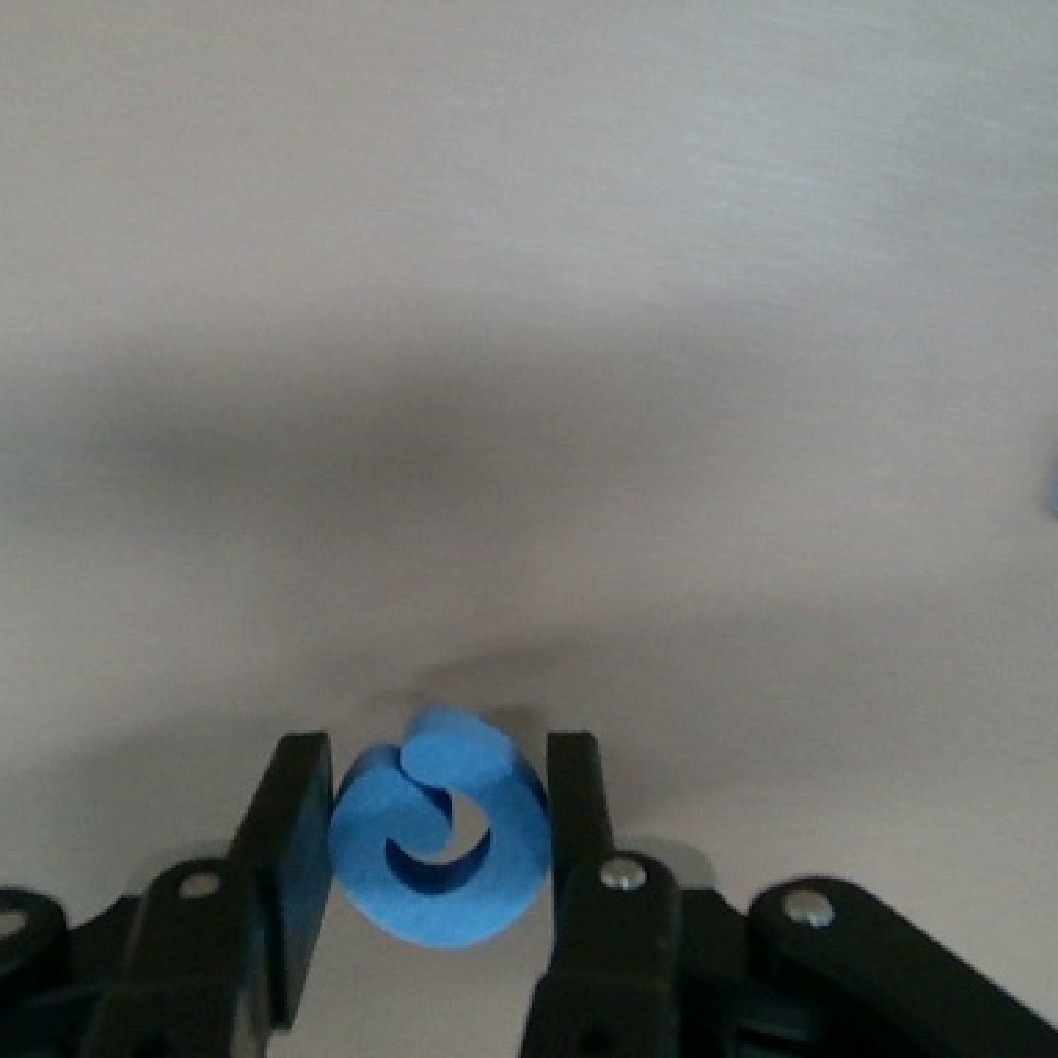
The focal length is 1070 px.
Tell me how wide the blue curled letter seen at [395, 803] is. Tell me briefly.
It's about 3 cm across.
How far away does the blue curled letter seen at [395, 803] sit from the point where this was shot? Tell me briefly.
Close to 15 cm.
